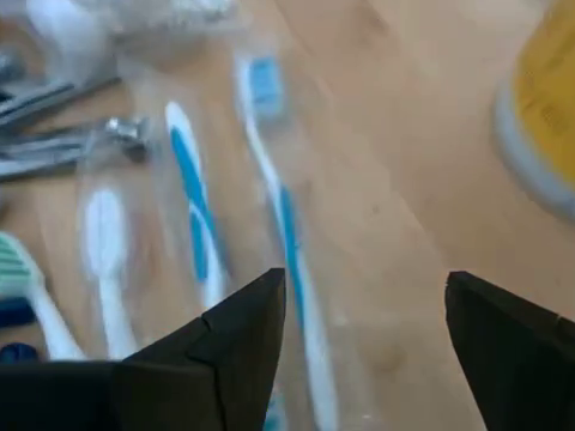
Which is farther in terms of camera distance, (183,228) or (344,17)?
(344,17)

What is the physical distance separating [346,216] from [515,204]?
73 millimetres

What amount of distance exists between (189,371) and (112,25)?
0.17 m

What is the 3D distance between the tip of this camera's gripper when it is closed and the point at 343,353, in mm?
43

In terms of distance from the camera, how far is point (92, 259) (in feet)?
0.52

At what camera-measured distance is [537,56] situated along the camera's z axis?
14.4 cm

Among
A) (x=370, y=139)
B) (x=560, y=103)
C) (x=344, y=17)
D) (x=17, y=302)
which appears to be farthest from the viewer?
(x=344, y=17)

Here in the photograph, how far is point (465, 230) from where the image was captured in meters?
0.15

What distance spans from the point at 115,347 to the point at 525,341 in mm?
131

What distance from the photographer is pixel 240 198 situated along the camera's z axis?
0.17 metres

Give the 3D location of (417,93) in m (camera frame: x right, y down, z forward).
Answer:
(0.064, -0.060, 0.186)

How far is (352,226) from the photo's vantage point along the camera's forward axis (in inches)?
6.24

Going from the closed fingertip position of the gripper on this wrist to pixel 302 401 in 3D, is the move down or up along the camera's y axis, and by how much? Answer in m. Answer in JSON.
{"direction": "down", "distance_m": 0.045}

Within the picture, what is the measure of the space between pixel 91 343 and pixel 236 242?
63 mm

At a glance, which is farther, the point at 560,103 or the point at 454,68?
the point at 454,68

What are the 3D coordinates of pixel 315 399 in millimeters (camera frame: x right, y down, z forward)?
(10, 63, 132)

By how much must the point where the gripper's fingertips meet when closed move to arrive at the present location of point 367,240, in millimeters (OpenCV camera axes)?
(11, -9, 48)

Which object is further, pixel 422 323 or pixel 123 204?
pixel 123 204

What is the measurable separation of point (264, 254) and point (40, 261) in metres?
0.09

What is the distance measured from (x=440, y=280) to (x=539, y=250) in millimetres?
44

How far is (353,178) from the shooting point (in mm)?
168

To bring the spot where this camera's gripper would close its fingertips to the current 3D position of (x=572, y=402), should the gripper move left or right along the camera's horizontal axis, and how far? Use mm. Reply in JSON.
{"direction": "right", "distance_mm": 20}

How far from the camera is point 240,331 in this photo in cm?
7.0

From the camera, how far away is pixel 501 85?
181 mm

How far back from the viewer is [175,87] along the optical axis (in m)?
0.19

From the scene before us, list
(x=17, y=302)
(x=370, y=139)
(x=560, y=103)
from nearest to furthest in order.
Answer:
(x=560, y=103) → (x=17, y=302) → (x=370, y=139)

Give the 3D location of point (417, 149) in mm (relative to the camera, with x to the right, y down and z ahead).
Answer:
(60, -30, 172)
